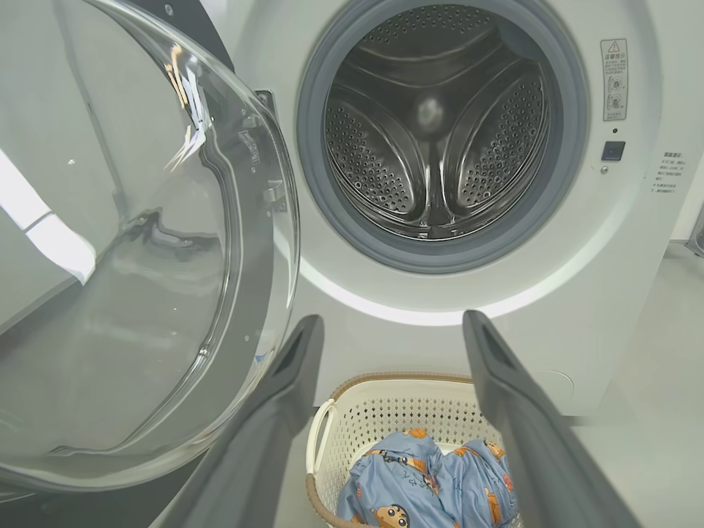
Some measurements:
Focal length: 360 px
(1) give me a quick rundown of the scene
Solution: A white front-loading washer stands with its door swung open to the left and an empty metal drum. Below it is a cream laundry basket holding blue cartoon-print fabric, with two gray gripper fingers reaching in from the bottom of the view.
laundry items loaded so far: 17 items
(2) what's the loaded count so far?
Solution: 17 items
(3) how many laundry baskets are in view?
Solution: Just one.
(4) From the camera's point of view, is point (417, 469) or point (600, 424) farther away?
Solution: Point (600, 424).
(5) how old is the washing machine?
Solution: Can't tell the machine's age from this photo.
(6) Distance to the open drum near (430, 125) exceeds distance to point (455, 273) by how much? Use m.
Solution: Approximately 0.187m.
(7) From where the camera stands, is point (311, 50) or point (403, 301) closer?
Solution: Point (311, 50).
